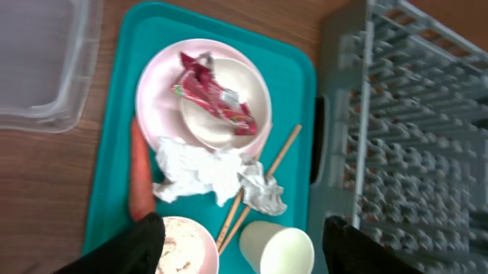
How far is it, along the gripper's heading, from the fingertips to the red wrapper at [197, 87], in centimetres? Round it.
20

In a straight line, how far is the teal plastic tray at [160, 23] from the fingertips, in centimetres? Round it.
32

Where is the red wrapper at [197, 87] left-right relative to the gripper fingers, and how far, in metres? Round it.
left 0.05

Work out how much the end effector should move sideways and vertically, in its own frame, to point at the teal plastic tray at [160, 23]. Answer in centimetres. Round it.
left 11; up 6

